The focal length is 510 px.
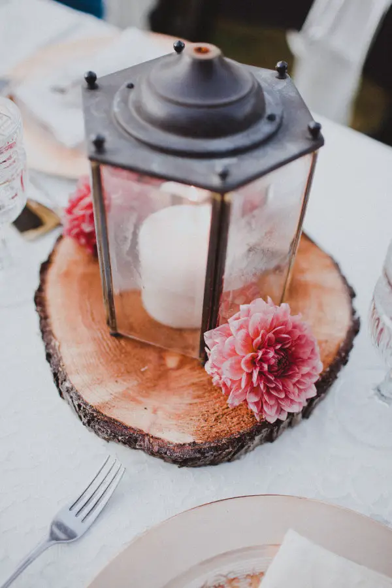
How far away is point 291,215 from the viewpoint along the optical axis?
514 millimetres

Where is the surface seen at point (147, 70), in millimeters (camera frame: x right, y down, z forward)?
(-48, -223, 511)

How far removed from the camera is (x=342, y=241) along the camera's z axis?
2.57ft

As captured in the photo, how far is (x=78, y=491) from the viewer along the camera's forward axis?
52 cm

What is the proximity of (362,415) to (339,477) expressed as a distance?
0.28 feet

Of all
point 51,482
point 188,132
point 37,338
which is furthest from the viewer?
point 37,338

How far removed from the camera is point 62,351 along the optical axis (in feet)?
1.94

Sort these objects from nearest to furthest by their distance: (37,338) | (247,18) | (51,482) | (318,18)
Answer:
(51,482) < (37,338) < (318,18) < (247,18)

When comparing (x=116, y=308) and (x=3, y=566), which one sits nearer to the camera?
(x=3, y=566)

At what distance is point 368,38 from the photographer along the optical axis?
142 centimetres

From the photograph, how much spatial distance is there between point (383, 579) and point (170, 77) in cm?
46

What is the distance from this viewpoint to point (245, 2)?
1.96m

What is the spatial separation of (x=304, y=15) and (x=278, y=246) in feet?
5.61

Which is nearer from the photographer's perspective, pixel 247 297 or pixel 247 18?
pixel 247 297

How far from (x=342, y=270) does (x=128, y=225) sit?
0.38m

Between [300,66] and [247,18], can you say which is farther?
[247,18]

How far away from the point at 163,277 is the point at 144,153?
0.14m

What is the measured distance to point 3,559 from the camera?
474 millimetres

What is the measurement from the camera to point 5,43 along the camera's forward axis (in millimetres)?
1006

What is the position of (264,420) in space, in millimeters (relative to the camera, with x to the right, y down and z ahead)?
(72, 133, 537)

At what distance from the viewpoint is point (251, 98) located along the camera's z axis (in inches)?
17.9

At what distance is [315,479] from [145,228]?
319 mm

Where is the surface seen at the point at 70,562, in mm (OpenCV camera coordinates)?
(-115, 248, 472)
